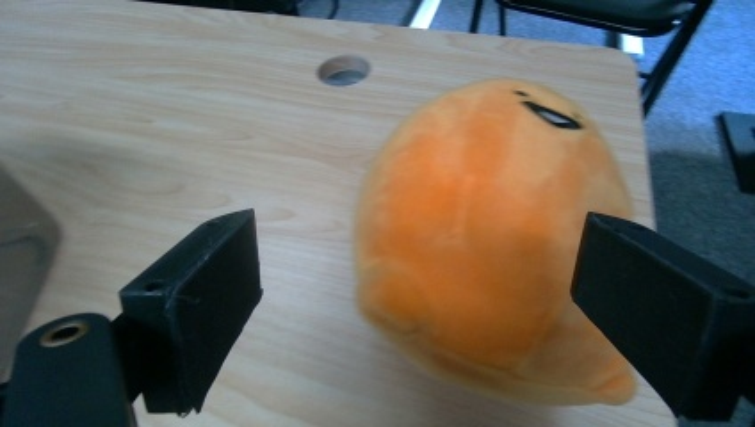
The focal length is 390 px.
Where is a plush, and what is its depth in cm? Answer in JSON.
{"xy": [485, 241], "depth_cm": 12.7}
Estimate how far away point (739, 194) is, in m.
0.945
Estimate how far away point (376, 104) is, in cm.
32.7
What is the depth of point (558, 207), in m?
0.131
